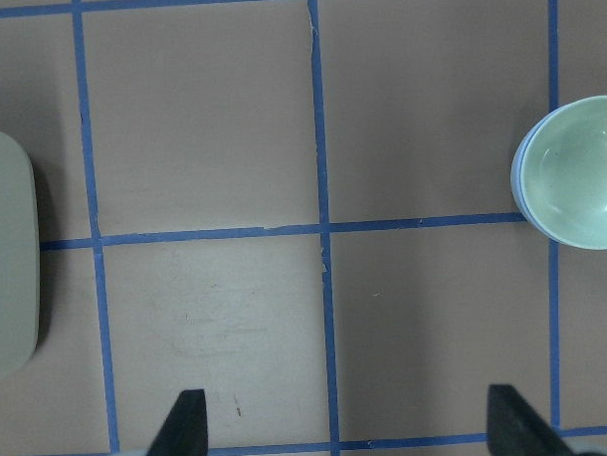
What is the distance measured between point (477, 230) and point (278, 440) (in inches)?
12.33

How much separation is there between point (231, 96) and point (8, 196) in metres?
0.24

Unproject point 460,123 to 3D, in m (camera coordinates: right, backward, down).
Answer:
(0.163, -0.476, -0.108)

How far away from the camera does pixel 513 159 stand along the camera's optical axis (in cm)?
44.2

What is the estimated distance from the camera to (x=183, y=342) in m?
0.50

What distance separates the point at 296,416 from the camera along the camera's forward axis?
50.2cm

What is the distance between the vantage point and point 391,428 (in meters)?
0.50

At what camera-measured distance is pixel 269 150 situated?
48.1 cm

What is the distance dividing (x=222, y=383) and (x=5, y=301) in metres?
0.23

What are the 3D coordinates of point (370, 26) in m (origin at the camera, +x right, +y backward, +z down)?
(0.069, -0.469, -0.206)

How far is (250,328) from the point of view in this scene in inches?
19.50

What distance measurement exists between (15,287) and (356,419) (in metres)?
0.38

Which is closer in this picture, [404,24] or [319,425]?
[404,24]

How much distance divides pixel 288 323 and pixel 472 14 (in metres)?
0.37

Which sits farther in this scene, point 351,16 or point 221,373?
point 221,373

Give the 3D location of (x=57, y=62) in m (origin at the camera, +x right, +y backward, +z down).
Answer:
(-0.254, -0.478, -0.171)

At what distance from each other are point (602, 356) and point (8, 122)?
67.9cm

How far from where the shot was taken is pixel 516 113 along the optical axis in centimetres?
47.5

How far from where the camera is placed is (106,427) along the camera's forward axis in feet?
1.66

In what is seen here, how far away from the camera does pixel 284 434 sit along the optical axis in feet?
1.65

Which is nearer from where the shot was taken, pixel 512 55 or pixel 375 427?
pixel 512 55
